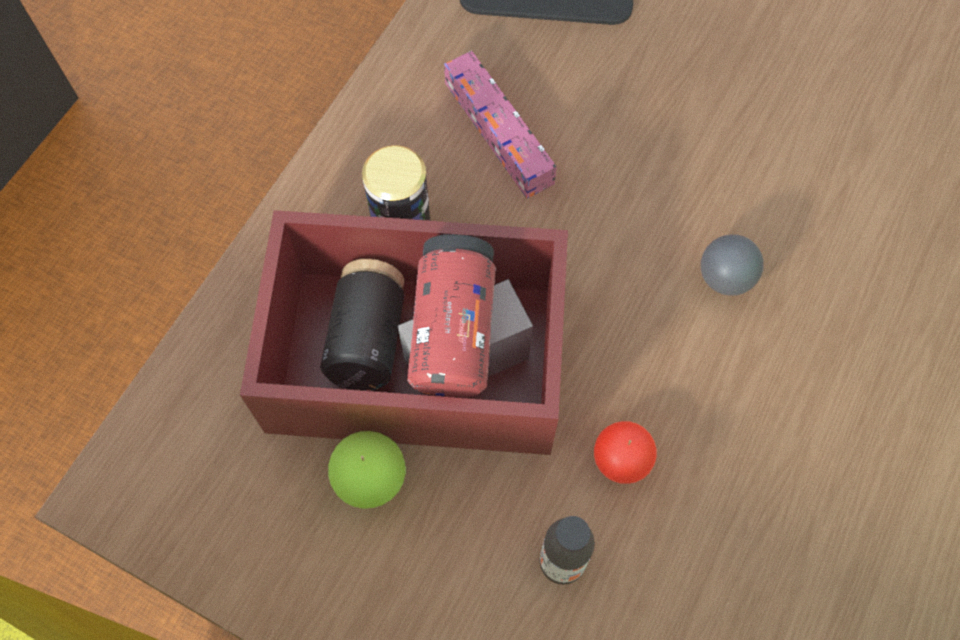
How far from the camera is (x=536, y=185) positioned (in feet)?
3.847

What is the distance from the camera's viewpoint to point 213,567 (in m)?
1.021

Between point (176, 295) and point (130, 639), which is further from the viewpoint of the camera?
point (176, 295)

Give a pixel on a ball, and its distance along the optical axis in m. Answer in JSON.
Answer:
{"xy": [732, 264], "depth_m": 1.084}

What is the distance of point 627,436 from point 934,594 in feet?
1.107

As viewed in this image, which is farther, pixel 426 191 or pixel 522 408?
pixel 426 191

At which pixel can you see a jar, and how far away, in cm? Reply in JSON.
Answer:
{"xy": [363, 326], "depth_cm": 103.4}

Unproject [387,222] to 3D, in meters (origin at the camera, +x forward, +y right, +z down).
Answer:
(1.040, -0.094, -0.099)

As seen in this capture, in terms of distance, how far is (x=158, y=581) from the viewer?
1.016 meters

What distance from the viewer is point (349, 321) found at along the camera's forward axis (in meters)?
1.037

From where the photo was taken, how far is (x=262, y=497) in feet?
3.442

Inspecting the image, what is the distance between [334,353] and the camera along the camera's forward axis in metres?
1.022

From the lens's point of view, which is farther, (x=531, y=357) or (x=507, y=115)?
(x=507, y=115)

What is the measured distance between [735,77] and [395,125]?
419mm

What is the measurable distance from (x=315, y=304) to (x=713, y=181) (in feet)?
1.576

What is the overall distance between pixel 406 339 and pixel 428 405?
0.284 ft

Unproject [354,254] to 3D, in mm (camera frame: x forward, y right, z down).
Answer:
(1095, -134, -70)

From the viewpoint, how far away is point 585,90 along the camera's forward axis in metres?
1.250

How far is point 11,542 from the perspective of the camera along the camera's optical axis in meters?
1.942
